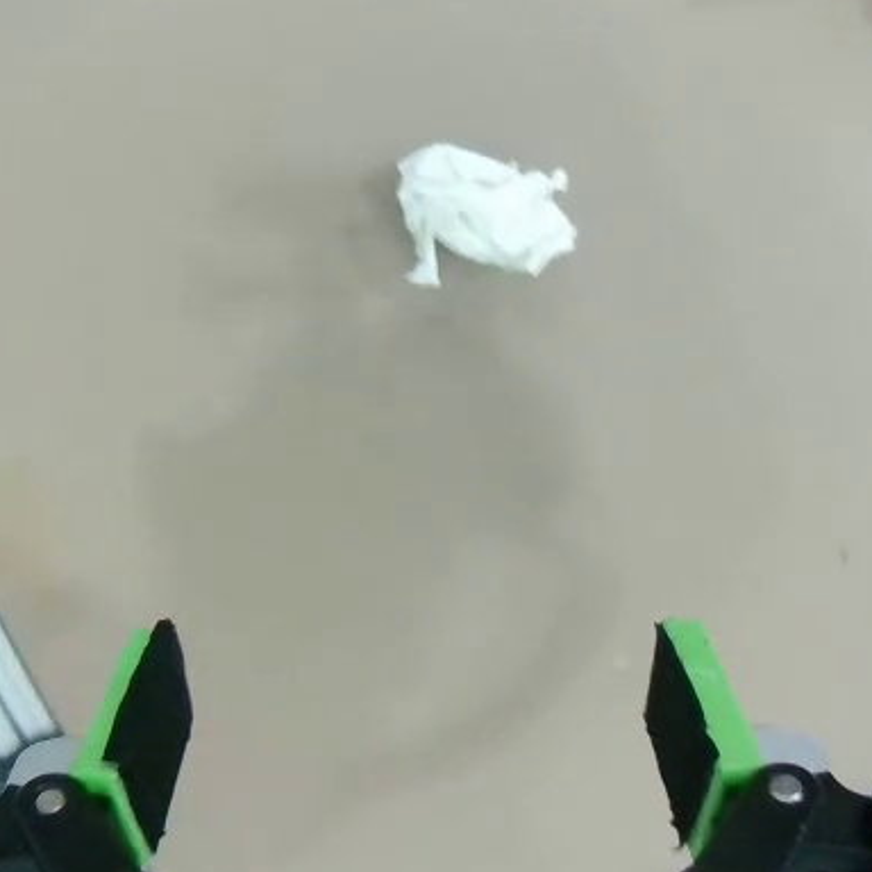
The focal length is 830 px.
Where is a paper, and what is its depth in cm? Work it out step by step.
Location: (468, 200)
Edge pixels: (405, 218), (552, 201)
Span in pixels = sqrt((552 - 405)^2 + (218 - 201)^2) = 148 px
Physical span: about 5.2 cm
Depth = focal length * physical span / span in pixels = 830 * 5.2 / 148 = 29.2 cm
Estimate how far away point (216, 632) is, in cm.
31.2
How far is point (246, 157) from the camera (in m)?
0.293
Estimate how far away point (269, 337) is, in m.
0.301
